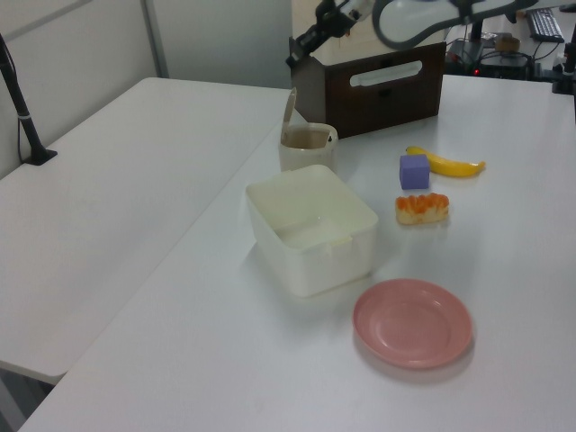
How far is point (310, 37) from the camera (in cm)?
105.4
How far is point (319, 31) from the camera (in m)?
1.046
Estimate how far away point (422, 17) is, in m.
0.866
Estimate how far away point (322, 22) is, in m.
1.033
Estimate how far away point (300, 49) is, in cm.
107.3
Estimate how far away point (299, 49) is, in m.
1.073
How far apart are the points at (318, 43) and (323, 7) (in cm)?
7.4
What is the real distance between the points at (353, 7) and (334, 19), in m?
0.046
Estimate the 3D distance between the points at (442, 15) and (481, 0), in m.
0.059
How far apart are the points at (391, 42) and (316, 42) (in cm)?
21.9
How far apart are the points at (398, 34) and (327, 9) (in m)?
0.190
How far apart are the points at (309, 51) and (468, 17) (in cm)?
34.5
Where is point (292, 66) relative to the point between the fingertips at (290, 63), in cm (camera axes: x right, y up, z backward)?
0.6, -0.8, 0.9
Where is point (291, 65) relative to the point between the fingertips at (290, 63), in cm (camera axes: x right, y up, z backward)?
0.2, -0.8, 1.5
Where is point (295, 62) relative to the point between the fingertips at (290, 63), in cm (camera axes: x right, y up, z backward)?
1.1, -0.3, 1.6
